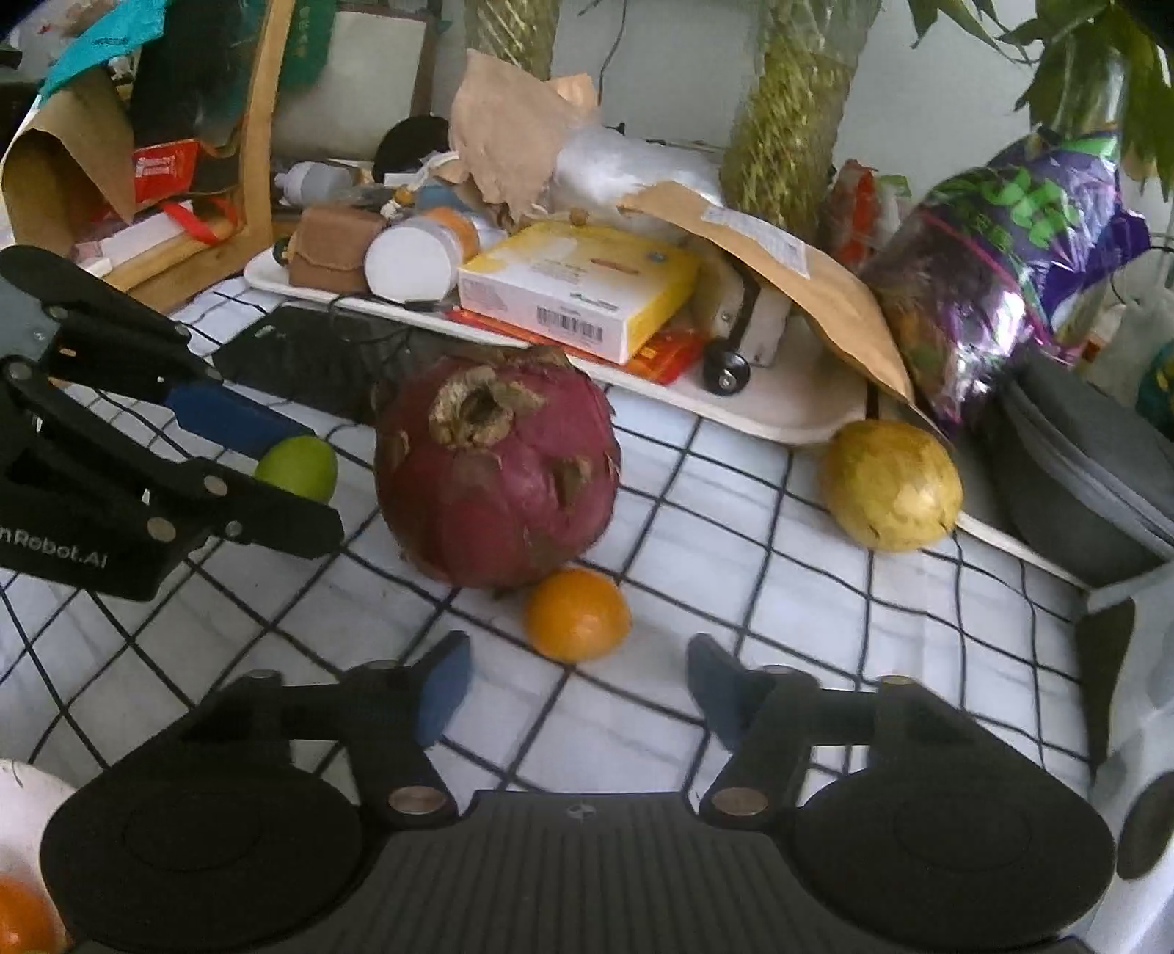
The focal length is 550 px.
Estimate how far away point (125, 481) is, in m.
0.088
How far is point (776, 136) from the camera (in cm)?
28.0
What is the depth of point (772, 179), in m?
0.297
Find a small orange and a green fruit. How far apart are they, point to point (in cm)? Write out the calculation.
Small orange: at (578, 615), depth ≈ 15.4 cm
Green fruit: at (301, 463), depth ≈ 15.9 cm
Gap in the image plane ≈ 9.9 cm
Depth gap = 15.9 − 15.4 = 0.5 cm
Total distance = √(gap in the image plane² + depth gap²) = √(9.9² + 0.5²) = 9.9 cm
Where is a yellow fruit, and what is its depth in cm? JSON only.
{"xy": [890, 485], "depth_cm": 18.4}
